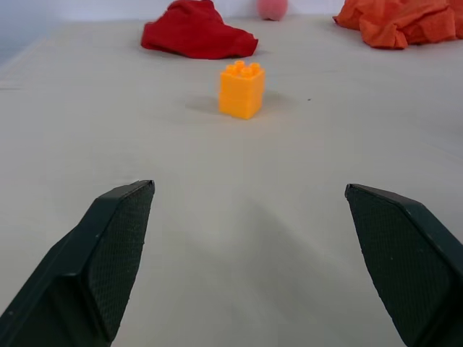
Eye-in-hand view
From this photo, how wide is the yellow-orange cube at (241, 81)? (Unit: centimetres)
Approximately 4.1 cm.
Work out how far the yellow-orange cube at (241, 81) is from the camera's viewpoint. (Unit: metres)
Approximately 0.243 m.
